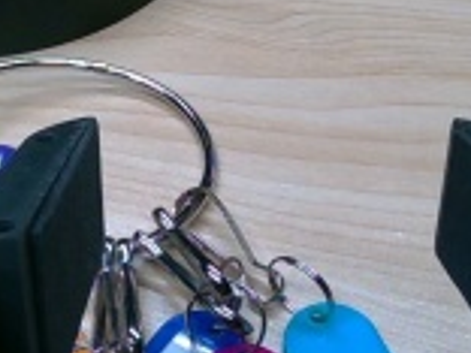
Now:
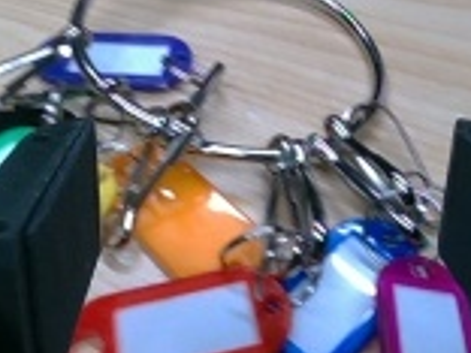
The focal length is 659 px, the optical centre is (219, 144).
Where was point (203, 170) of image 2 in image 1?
hidden
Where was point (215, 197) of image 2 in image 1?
hidden
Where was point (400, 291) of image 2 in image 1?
out of view
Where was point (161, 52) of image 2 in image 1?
out of view
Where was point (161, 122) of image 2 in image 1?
out of view
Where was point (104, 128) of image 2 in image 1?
out of view
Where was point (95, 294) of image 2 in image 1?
out of view
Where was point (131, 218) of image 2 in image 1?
out of view
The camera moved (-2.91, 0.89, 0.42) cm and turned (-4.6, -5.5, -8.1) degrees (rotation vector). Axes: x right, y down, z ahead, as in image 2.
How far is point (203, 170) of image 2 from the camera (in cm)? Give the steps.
Match in image 1: hidden, so can't triangulate
Depth ~ 16.4 cm
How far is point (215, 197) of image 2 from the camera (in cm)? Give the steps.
Match in image 1: hidden, so can't triangulate
Depth ~ 15.2 cm
